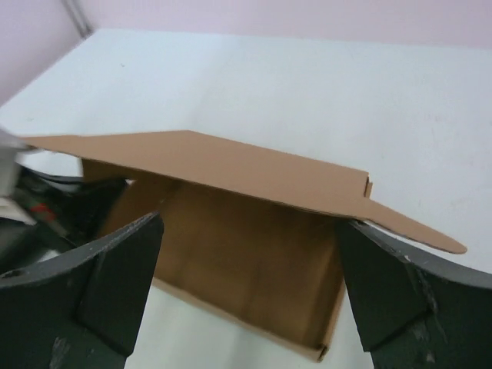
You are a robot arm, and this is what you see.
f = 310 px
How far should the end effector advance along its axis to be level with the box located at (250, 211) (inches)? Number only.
5.3
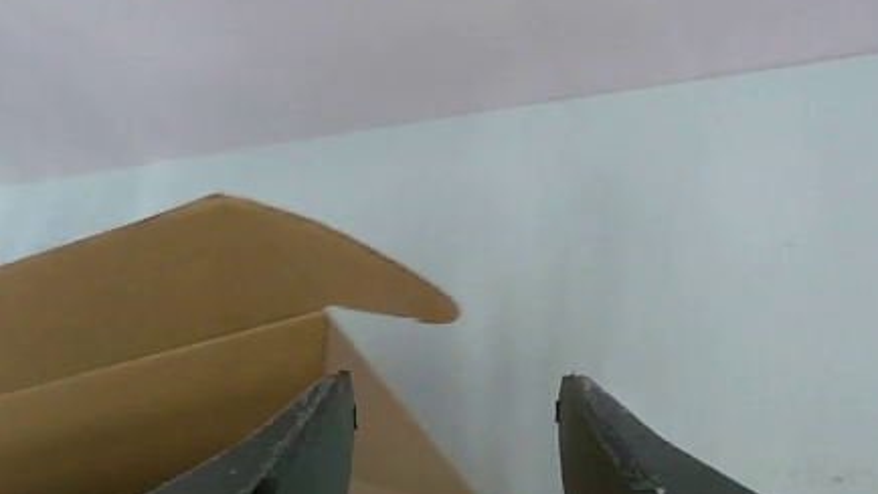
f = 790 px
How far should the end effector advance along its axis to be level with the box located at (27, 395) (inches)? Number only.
2.7
